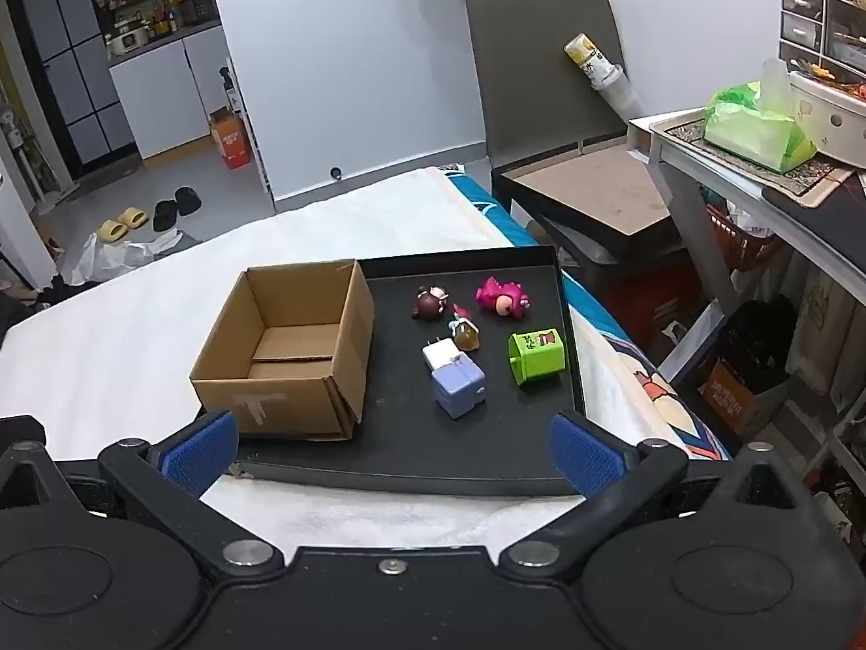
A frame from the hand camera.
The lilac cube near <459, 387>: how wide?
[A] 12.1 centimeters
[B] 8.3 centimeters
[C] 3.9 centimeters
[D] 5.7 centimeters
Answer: [D] 5.7 centimeters
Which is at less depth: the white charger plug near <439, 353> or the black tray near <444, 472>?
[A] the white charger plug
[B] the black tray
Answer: [B] the black tray
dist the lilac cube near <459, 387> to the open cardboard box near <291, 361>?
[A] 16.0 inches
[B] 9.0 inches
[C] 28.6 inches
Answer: [B] 9.0 inches
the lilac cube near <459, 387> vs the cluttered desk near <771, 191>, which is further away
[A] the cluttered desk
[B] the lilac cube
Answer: [B] the lilac cube
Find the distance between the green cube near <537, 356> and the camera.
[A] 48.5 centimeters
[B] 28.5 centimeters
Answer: [A] 48.5 centimeters
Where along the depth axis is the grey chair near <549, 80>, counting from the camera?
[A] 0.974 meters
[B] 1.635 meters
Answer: [A] 0.974 meters
